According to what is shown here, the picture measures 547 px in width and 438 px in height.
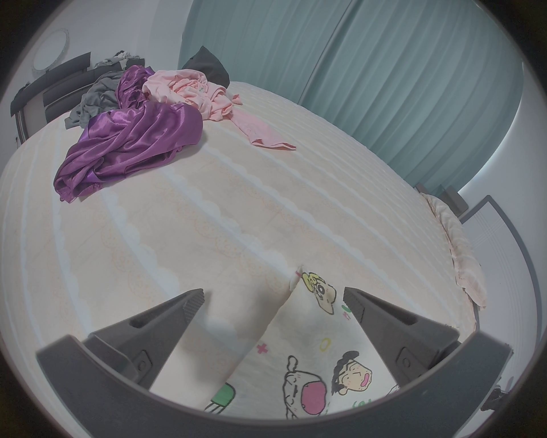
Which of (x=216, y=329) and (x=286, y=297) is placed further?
(x=286, y=297)

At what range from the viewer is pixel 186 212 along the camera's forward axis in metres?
0.137

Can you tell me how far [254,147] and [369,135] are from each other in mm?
1156

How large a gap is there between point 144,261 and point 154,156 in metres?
0.136

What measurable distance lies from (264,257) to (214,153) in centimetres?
17.4

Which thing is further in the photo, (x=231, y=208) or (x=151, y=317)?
(x=231, y=208)

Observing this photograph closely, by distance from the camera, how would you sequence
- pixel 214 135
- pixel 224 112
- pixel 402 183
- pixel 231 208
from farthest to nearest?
pixel 402 183, pixel 224 112, pixel 214 135, pixel 231 208

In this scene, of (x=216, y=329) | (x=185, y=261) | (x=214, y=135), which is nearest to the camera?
(x=216, y=329)

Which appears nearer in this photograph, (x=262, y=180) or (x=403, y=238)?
(x=262, y=180)

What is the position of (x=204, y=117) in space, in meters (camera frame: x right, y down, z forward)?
(-0.144, -0.213, 0.257)

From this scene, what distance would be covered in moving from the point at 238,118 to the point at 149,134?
228mm

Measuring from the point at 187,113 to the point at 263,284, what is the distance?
0.255 metres

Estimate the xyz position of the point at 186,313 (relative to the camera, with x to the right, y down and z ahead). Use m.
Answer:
(-0.049, 0.055, 0.067)

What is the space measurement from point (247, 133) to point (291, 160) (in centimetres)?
10.8

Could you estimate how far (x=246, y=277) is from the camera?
121 millimetres

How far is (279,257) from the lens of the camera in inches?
5.63

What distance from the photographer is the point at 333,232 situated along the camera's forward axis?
0.190 m

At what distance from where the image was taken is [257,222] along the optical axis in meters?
0.160

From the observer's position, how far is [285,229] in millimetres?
166

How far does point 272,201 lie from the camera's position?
0.186 metres

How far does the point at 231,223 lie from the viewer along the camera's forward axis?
0.486 feet

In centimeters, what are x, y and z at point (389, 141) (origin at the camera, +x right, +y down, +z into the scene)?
(90.9, -59.9, 87.3)

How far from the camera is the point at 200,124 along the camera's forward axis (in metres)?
0.189
